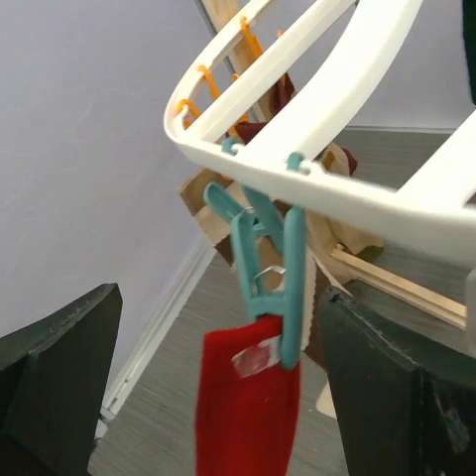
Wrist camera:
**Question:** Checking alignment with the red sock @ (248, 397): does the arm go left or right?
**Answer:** Right, as far as I can tell.

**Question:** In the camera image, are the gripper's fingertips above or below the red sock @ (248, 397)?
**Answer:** In the camera image, the gripper's fingertips are above the red sock @ (248, 397).

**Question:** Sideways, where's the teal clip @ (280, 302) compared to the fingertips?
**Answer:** 22 mm right to line up with the teal clip @ (280, 302).

